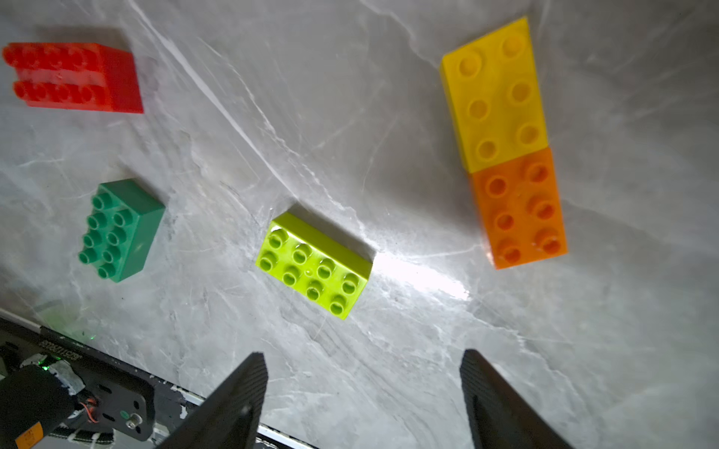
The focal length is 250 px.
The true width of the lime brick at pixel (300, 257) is 36 millimeters.
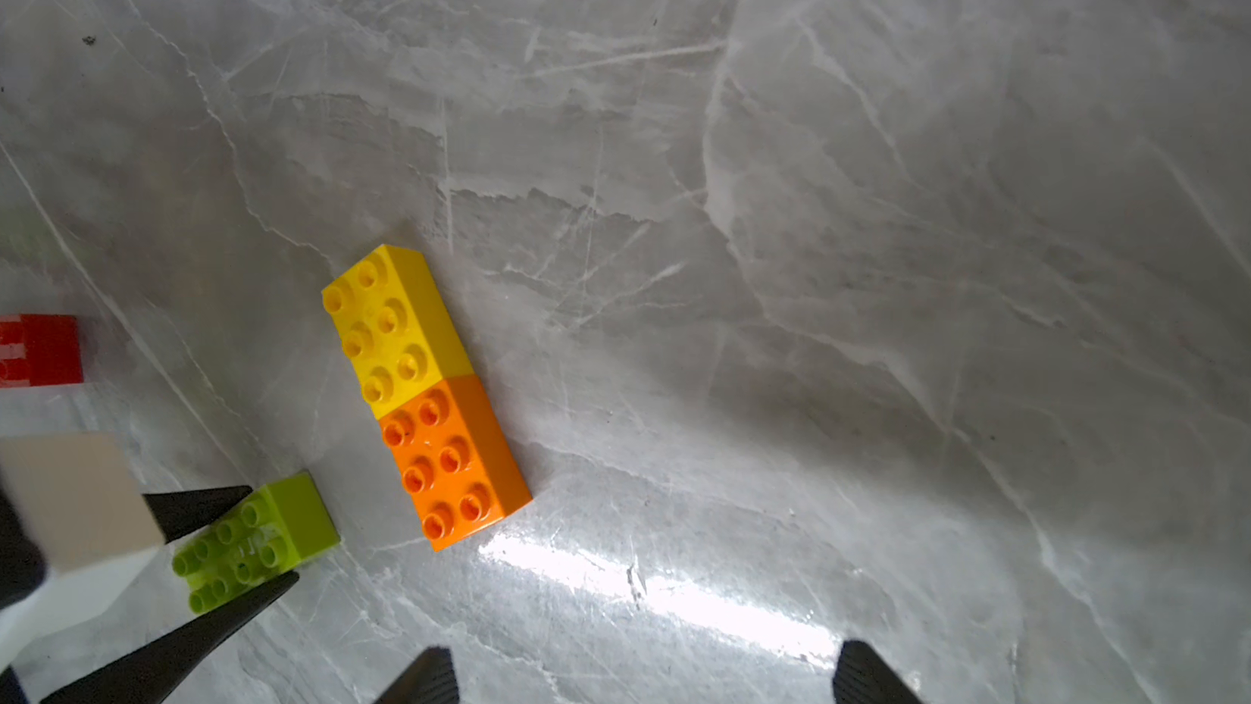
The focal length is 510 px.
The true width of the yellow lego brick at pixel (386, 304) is 37 millimeters.
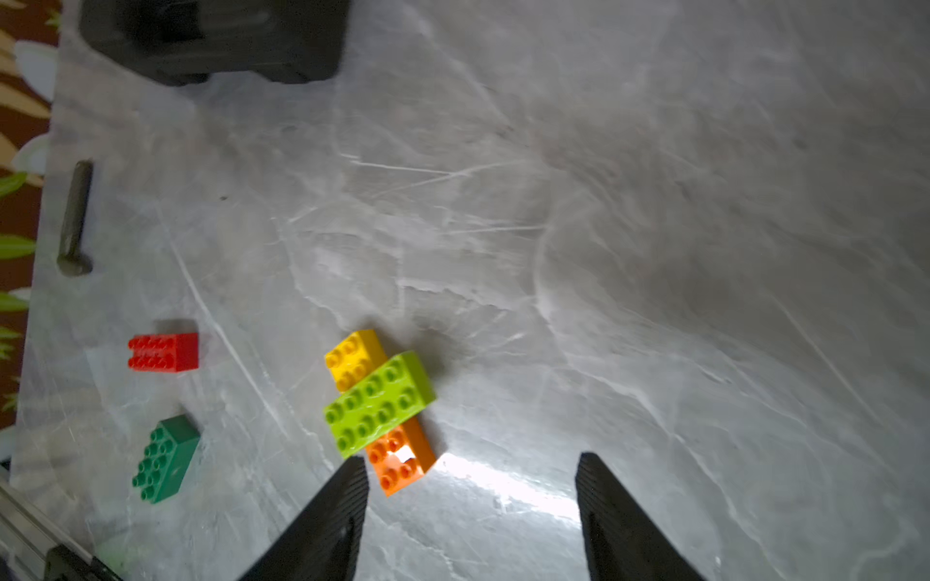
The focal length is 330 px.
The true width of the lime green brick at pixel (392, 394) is 31 millimeters.
